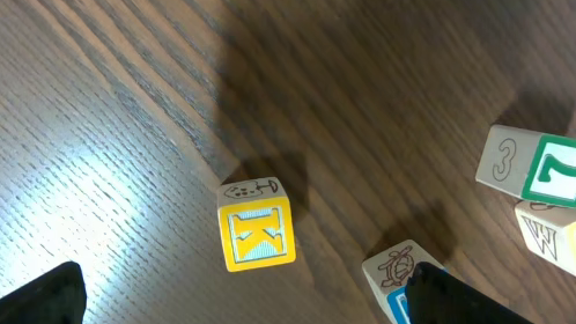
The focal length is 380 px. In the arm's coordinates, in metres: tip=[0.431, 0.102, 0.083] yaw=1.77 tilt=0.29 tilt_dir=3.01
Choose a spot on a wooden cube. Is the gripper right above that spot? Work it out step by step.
Wooden cube: pixel (255, 213)
Where the gripper would land: (227, 208)
Offset right in the picture: about 0.012 m
Offset up in the picture: about -0.001 m
Picture right, in the arm's axes = (cos(yaw), sin(yaw)) = (cos(1.77), sin(1.77)) = (-0.198, 0.980)
Picture up, in the arm's axes = (-sin(yaw), cos(yaw)) = (-0.980, -0.198)
Move = offset right * picture right + offset up * picture up = 0.012 * (-0.198, 0.980) + (-0.001) * (-0.980, -0.198) = (-0.001, 0.012) m
New position = tip + move = (0.431, 0.102) + (-0.001, 0.012) = (0.430, 0.114) m
Distance to move = sqrt((-0.001)^2 + 0.012^2) = 0.012 m
Lined up (within 0.02 m)? 0.012 < 0.02, so yes
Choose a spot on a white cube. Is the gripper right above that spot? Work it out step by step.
White cube: pixel (388, 267)
Where the gripper would land: (227, 208)
Offset right in the picture: about 0.080 m
Offset up in the picture: about -0.038 m
Picture right, in the arm's axes = (cos(yaw), sin(yaw)) = (cos(1.77), sin(1.77)) = (-0.198, 0.980)
Picture up, in the arm's axes = (-sin(yaw), cos(yaw)) = (-0.980, -0.198)
Move = offset right * picture right + offset up * picture up = 0.080 * (-0.198, 0.980) + (-0.038) * (-0.980, -0.198) = (0.021, 0.086) m
New position = tip + move = (0.431, 0.102) + (0.021, 0.086) = (0.452, 0.188) m
Distance to move = sqrt(0.021^2 + 0.086^2) = 0.089 m
Lined up (within 0.02 m)? 0.089 >= 0.02, so no
